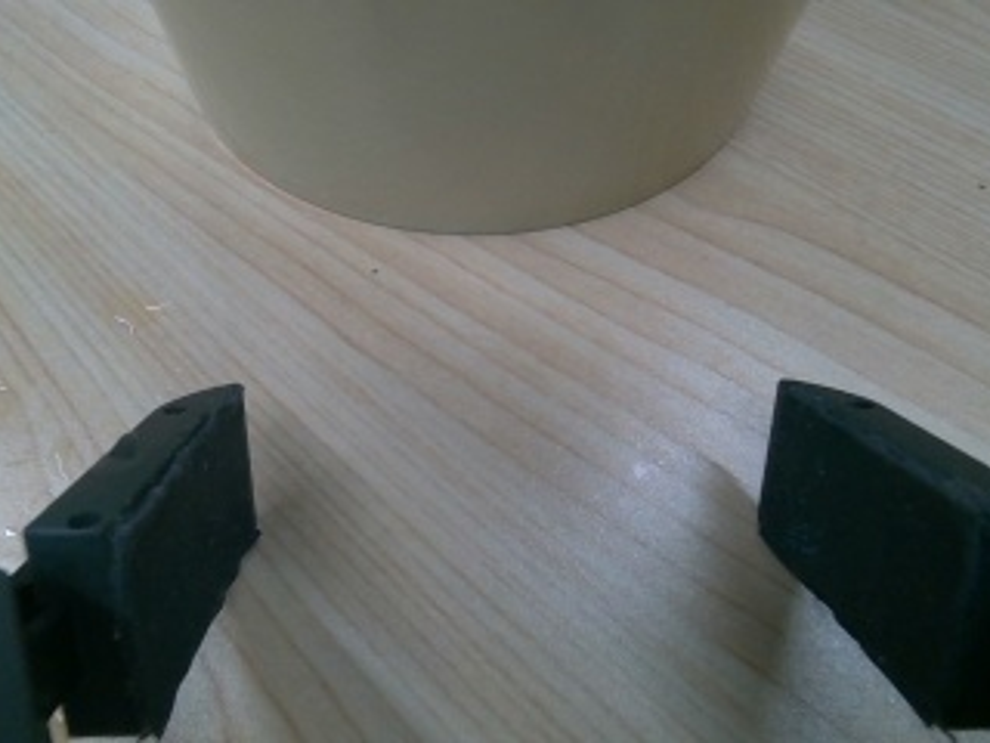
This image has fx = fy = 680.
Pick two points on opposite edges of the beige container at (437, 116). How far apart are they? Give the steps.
Physical size ≈ 10.5 cm
Opposite edges: (208, 116), (740, 116)
Apparent size = 740 − 208 = 532 px
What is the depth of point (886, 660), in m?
0.07
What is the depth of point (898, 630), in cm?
6.7
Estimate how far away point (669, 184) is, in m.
0.13
